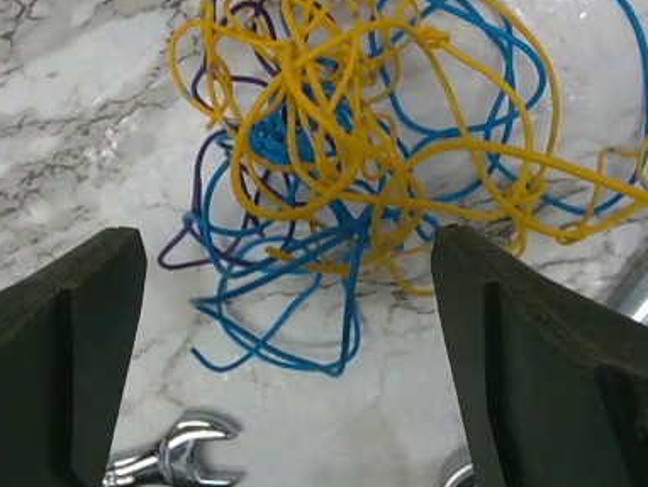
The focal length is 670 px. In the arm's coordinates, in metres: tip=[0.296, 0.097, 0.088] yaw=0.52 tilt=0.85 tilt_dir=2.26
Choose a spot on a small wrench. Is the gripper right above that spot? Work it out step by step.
Small wrench: pixel (170, 464)
Spot straight below the gripper: (332, 208)
Gap right in the picture ≈ -0.061 m
Gap up in the picture ≈ -0.093 m
Picture right, in the arm's axes = (cos(yaw), sin(yaw)) = (cos(0.52), sin(0.52)) = (0.868, 0.497)
Picture up, in the arm's axes = (-sin(yaw), cos(yaw)) = (-0.497, 0.868)
Move = gap right × picture right + gap up × picture up = -0.061 × (0.868, 0.497) + (-0.093) × (-0.497, 0.868) = (-0.007, -0.111) m
New position = tip + move = (0.296, 0.097) + (-0.007, -0.111) = (0.289, -0.014) m
Distance to move = √((-0.007)² + (-0.111)²) = 0.111 m
Lined up (within 0.02 m)? 0.111 ≥ 0.02, so no
